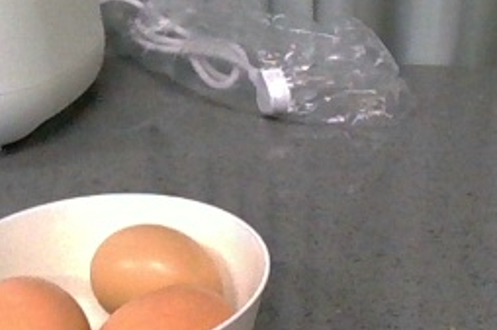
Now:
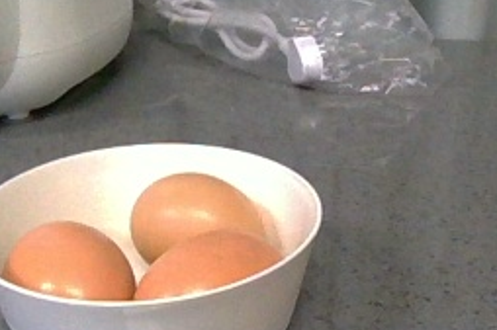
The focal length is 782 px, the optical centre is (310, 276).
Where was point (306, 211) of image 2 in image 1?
[257, 264]
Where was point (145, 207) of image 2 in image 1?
[104, 259]
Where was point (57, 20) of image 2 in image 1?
[27, 59]
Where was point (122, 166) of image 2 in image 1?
[82, 217]
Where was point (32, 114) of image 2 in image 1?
[4, 148]
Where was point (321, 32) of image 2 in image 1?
[289, 65]
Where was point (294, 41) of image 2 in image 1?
[262, 74]
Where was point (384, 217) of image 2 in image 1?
[341, 257]
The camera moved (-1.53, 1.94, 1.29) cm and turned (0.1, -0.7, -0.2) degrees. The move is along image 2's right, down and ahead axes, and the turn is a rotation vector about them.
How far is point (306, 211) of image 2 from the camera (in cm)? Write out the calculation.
Same point in image 1: (257, 264)
Lens distortion: small
Without the rotation = (257, 264) rotated by (-0.1, 0.7, 0.2) degrees = (267, 265)
Parallax in y = 265 - 211 = 54 px
Pixels from centre = 265 - 276 = -11 px
Depth = (focal length * move down - pixels from centre * move ahead) / parallax = (782 * 1.94 - (-11) * 1.29) / 54 = (1517.08 - (-14.19)) / 54 = 1531.27 / 54 = 28.4 cm
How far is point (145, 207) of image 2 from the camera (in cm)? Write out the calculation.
Same point in image 1: (104, 259)
Lens distortion: small
Without the rotation = (104, 259) rotated by (-0.1, 0.7, 0.2) degrees = (114, 260)
Parallax in y = 260 - 207 = 53 px
Pixels from centre = 260 - 276 = -16 px
Depth = (focal length * move down - pixels from centre * move ahead) / parallax = (782 * 1.94 - (-16) * 1.29) / 53 = (1517.08 - (-20.64)) / 53 = 1537.72 / 53 = 29.0 cm
